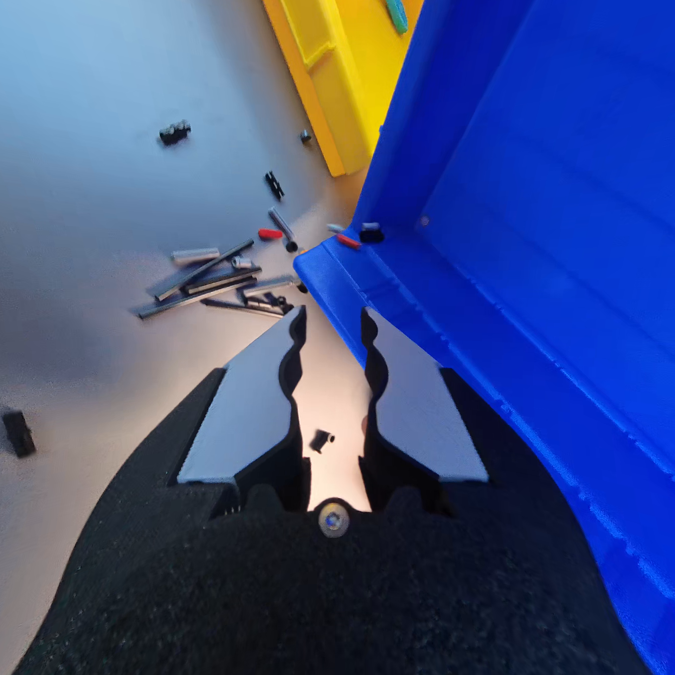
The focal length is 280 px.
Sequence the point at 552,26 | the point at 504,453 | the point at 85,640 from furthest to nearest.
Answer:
the point at 552,26 → the point at 504,453 → the point at 85,640

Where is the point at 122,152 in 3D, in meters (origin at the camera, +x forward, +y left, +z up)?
(0.127, 0.097, 0.083)

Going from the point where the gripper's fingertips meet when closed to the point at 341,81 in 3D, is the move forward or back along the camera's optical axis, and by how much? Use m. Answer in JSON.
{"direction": "forward", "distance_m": 0.019}

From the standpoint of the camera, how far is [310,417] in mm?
198

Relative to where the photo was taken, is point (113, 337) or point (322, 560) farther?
point (113, 337)

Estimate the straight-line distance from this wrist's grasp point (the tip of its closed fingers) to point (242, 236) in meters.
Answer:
0.07

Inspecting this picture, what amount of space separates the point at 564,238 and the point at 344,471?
20.2 centimetres

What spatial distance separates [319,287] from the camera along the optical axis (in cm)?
16.4

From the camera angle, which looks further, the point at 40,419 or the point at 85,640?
the point at 40,419

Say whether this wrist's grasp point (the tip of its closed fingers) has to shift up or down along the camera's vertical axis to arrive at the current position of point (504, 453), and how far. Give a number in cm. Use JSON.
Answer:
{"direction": "down", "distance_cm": 4.2}

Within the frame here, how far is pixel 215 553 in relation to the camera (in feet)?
0.15

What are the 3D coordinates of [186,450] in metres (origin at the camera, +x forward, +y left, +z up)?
(0.068, 0.036, -0.027)

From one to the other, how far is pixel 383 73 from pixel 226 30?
19.1 centimetres

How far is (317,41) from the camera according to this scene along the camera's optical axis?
6.57 inches

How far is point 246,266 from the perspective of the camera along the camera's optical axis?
0.17 m

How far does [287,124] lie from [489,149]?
135mm

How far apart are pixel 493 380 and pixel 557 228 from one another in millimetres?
82

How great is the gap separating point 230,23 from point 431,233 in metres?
0.18

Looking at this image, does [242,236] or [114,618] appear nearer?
[114,618]

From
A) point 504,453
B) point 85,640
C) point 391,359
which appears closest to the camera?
point 85,640

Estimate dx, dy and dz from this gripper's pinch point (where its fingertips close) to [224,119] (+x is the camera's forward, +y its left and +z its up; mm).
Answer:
(12, 66, 112)

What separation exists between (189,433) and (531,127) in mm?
192

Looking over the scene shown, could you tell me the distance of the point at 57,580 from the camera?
105 mm

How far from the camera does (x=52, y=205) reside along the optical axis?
0.361ft

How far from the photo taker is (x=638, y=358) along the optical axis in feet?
0.44

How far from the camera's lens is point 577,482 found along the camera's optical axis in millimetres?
128

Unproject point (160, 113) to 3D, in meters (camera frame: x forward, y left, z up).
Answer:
(0.140, 0.087, 0.111)
